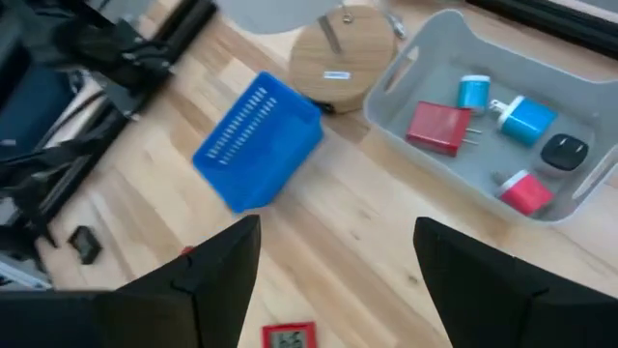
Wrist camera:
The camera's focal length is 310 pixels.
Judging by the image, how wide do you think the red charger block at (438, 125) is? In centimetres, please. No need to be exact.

5 centimetres

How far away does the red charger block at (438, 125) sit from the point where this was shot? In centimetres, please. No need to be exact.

33 centimetres

